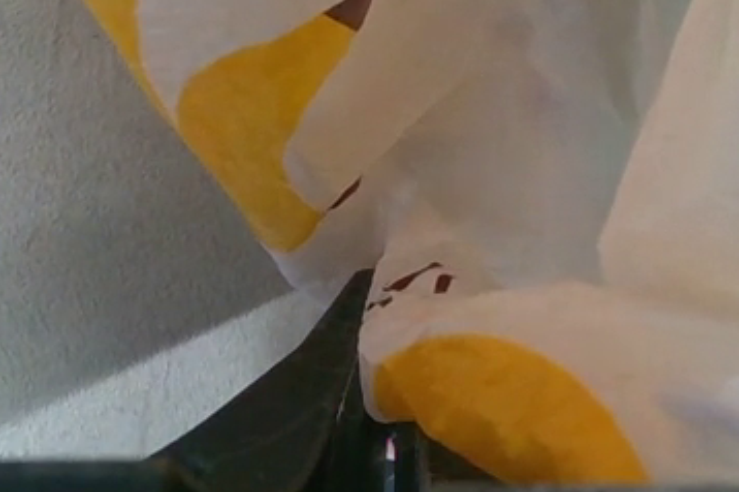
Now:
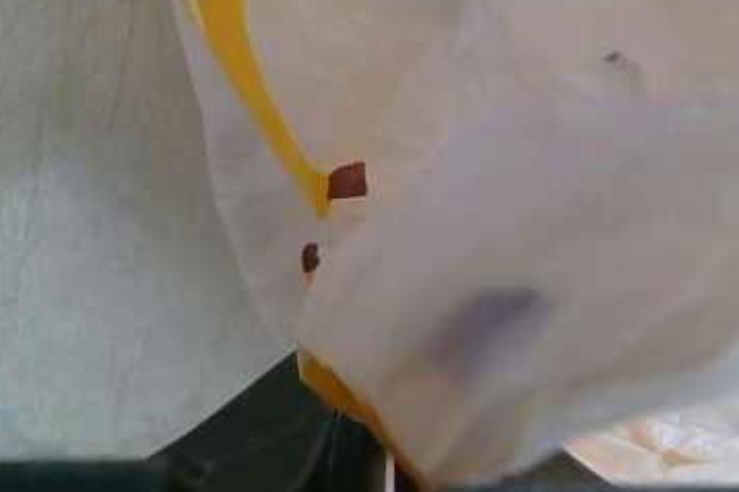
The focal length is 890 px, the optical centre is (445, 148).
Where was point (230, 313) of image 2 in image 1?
[288, 286]
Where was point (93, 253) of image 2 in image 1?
[66, 243]
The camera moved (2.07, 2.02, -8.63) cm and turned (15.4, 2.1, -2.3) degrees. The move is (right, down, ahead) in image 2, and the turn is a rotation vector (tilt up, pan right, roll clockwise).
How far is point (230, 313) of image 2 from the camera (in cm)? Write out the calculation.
In image 1: (288, 286)
Lens distortion: small
Without the rotation = (288, 286) rotated by (-15.4, -2.1, 2.3) degrees = (228, 542)
Disparity in y = 542 - 313 = 229 px
Pixels from centre = 542 - 148 = 394 px
Depth = (focal length * move down - pixels from centre * move ahead) / disparity = (890 * 2.02 - 394 * (-8.63)) / 229 = (1797.8 - (-3400.22)) / 229 = 5198.02 / 229 = 22.7 cm
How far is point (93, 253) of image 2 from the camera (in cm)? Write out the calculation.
In image 1: (66, 243)
Lens distortion: small
Without the rotation = (66, 243) rotated by (-15.4, -2.1, 2.3) degrees = (-9, 484)
Disparity in y = 484 - 253 = 231 px
Pixels from centre = 484 - 148 = 336 px
Depth = (focal length * move down - pixels from centre * move ahead) / disparity = (890 * 2.02 - 336 * (-8.63)) / 231 = (1797.8 - (-2899.68)) / 231 = 4697.48 / 231 = 20.3 cm
